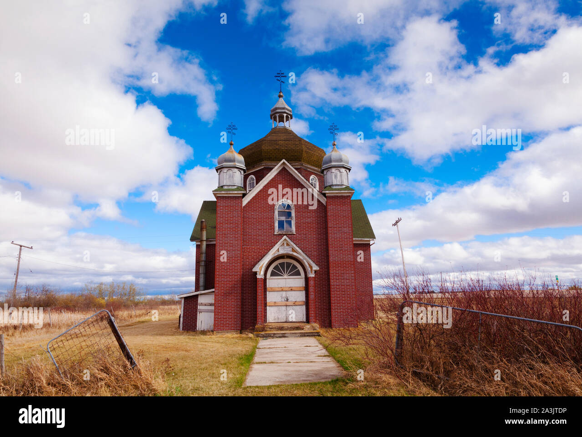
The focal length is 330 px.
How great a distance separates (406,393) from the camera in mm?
5597

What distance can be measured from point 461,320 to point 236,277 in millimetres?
10797

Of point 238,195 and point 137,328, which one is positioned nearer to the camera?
point 238,195

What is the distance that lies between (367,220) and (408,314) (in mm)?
14428

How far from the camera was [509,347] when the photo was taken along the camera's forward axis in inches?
229

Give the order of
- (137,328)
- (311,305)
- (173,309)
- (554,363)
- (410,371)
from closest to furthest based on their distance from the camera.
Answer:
(554,363) → (410,371) → (311,305) → (137,328) → (173,309)

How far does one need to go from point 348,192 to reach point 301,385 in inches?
445

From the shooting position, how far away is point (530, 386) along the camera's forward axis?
5007mm

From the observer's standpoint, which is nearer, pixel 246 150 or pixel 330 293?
pixel 330 293

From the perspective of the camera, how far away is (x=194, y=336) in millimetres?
14239

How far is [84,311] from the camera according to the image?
33.4m

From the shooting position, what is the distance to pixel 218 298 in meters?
15.2

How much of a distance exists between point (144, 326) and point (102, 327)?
3092 mm

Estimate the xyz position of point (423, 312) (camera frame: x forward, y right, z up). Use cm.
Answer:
(645, 260, -185)

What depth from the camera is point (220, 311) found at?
15.0m

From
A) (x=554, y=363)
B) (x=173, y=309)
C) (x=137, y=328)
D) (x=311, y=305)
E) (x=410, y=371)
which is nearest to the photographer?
(x=554, y=363)

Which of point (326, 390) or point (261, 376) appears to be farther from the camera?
point (261, 376)

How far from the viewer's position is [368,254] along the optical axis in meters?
19.2

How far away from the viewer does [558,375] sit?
493cm

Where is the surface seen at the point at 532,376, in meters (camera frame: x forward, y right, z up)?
(5.10, 3.75, -2.46)

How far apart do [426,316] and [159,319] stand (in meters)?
25.8

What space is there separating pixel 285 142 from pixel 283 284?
359 inches
